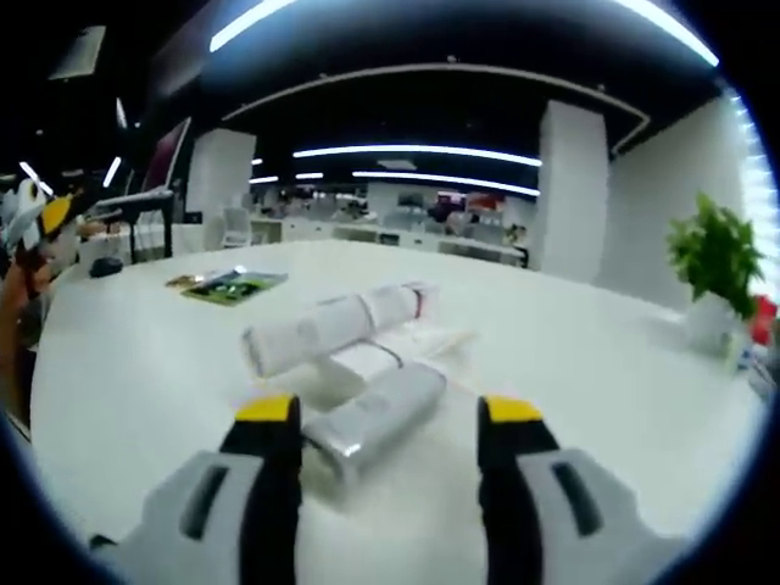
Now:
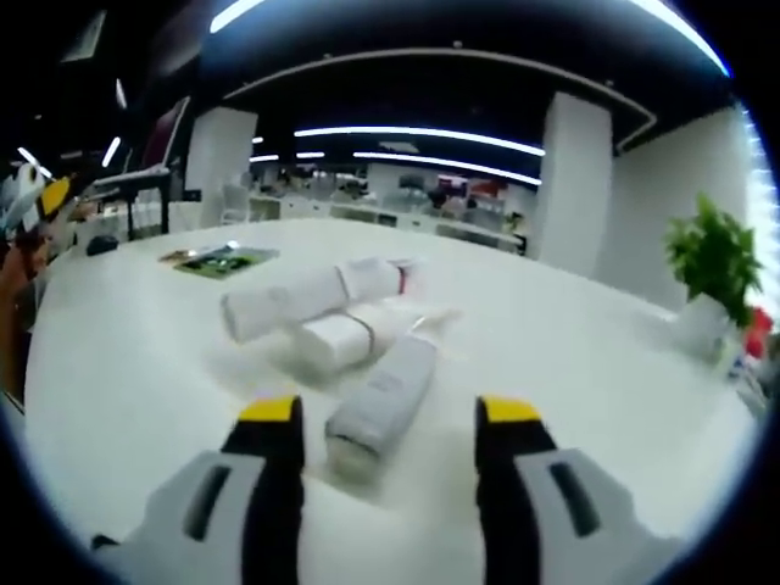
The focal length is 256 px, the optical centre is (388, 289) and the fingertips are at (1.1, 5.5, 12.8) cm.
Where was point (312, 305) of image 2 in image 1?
[338, 336]
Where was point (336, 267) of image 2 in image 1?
[358, 295]
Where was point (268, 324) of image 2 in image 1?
[295, 358]
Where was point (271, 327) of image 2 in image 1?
[297, 360]
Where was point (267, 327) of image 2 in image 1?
[294, 360]
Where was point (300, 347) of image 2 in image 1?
[327, 378]
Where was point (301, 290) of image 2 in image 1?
[327, 322]
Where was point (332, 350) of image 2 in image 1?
[364, 382]
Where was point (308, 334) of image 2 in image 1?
[338, 366]
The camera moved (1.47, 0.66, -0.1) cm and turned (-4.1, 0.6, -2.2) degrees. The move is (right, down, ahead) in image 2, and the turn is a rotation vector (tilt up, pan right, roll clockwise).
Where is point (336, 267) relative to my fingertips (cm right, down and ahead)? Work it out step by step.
Same point in image 1: (358, 295)
Lens distortion: small
With the camera's turn undone = (358, 295) rotated by (4.1, -0.6, 2.2) degrees = (355, 275)
Disparity in x = 355 - 336 = 19 px
Pixels from centre = 355 - 388 = -33 px
Depth = (focal length · move right - pixels from centre · move ahead) / disparity = (256 · 1.47 - (-33) · (-0.1)) / 19 = (376.32 - 3.3) / 19 = 373.02 / 19 = 19.6 cm
Right of the camera = (x - centre x) · depth / focal length = (336 - 388) · 19.6 / 256 = -4.0 cm
Down from the camera = (y - centre y) · depth / focal length = (267 - 289) · 19.6 / 256 = -1.7 cm
Offset = (right, down, depth) - fingertips = (-4.0, -1.7, 19.6) - (1.1, 5.5, 12.8) = (-5.1, -7.2, 6.8) cm
Between the fingers? no
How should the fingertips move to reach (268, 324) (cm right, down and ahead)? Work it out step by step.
Same point in image 1: (295, 358)
Lens distortion: too large to triangulate
Depth by eye ≈ 13.5 cm
Right of the camera ≈ -6.9 cm
Down from the camera ≈ 2.1 cm
Offset = (right, down, depth) - fingertips = (-6.9, 2.1, 13.5) - (1.1, 5.5, 12.8) = (-8.0, -3.4, 0.7) cm
Between the fingers? no
